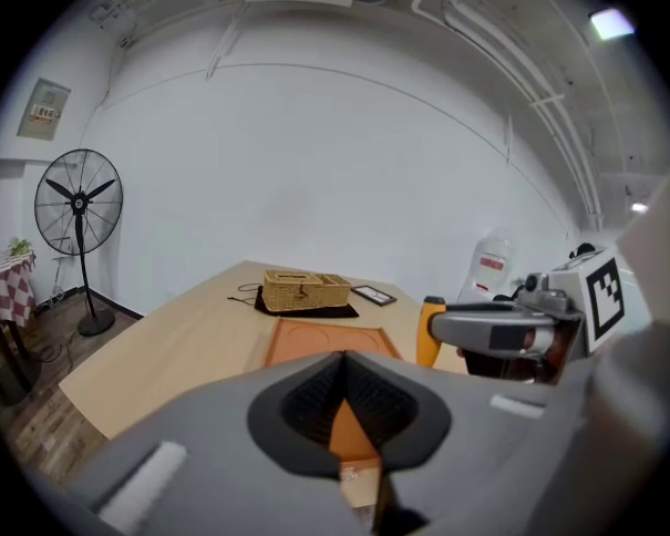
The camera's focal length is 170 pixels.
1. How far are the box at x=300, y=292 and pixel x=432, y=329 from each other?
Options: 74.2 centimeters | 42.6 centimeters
42.6 centimeters
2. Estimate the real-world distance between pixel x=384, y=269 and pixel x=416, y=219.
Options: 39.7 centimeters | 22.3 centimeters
39.7 centimeters
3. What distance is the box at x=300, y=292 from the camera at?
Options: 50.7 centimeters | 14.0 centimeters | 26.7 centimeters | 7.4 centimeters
50.7 centimeters
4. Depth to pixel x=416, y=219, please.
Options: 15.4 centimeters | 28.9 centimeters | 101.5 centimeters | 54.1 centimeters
101.5 centimeters
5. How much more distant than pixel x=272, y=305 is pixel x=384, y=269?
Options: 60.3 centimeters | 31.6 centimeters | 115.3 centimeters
60.3 centimeters
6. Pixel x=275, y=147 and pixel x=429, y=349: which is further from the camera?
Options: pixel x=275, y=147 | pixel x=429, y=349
pixel x=275, y=147
